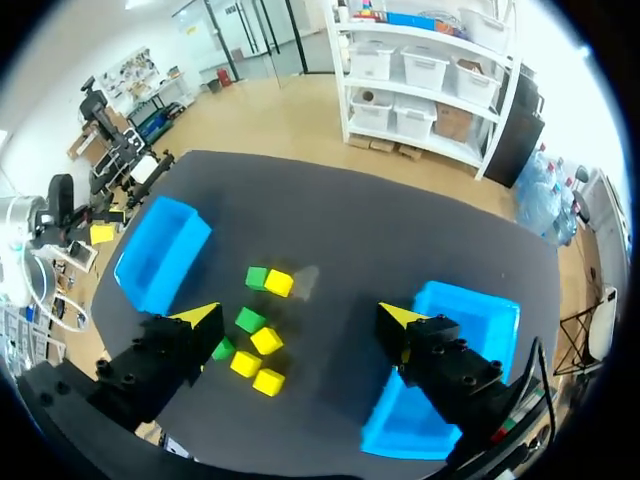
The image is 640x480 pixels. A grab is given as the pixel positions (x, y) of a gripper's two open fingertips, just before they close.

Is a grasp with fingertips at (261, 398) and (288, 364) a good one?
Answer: Yes

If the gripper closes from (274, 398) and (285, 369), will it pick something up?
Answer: Yes

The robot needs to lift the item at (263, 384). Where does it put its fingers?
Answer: [[268, 397], [276, 364]]

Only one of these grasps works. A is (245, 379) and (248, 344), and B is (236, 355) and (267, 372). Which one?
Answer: A

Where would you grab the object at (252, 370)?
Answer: [[248, 379], [253, 345]]

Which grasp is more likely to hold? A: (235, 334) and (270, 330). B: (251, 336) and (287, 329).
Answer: B

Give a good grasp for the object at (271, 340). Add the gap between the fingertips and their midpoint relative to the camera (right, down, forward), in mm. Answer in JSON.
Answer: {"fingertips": [[255, 352], [288, 329]], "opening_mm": 64, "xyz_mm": [-52, 159, 279]}

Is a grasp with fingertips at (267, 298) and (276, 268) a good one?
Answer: Yes

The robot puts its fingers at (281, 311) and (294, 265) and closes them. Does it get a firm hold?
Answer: Yes

